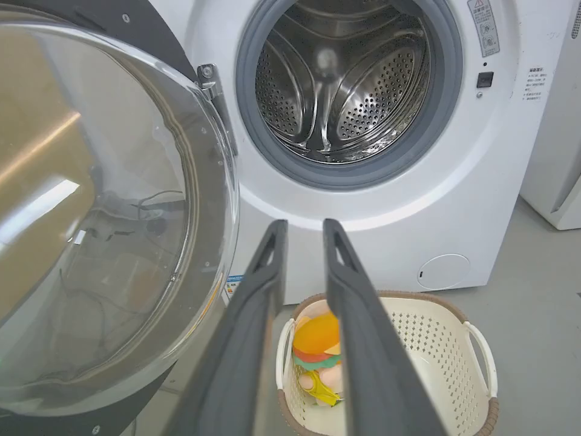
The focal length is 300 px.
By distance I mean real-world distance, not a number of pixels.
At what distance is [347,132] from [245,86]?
1.511ft

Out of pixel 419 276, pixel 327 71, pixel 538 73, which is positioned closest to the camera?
pixel 538 73

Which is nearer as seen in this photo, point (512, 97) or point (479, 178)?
point (512, 97)

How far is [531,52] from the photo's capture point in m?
0.376

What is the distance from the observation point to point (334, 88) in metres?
0.784

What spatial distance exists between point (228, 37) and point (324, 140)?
48.8cm

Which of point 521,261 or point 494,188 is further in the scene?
point 521,261

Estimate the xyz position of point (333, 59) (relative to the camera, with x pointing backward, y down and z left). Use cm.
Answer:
(-74.7, -41.3, -10.9)

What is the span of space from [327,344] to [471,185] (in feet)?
1.220

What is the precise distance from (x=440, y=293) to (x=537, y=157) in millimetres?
536

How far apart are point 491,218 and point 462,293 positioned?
0.232 metres

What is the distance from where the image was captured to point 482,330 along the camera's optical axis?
1.986 ft

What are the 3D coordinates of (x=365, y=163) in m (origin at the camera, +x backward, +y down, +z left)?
(-0.530, -0.099, -0.135)

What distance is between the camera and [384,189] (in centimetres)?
53.6

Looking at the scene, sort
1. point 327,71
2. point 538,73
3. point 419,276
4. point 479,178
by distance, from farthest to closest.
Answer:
point 327,71 > point 419,276 > point 479,178 > point 538,73

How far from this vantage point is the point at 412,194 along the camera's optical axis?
1.767 ft

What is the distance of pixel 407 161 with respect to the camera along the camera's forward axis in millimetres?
504

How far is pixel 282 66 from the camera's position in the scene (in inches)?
29.91

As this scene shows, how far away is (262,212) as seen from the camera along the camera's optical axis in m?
0.555

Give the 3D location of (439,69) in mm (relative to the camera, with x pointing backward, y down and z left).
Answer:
(-425, -227, -225)

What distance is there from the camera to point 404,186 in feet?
1.744

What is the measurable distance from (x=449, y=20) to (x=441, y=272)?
0.483 m

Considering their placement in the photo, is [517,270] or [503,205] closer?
[503,205]
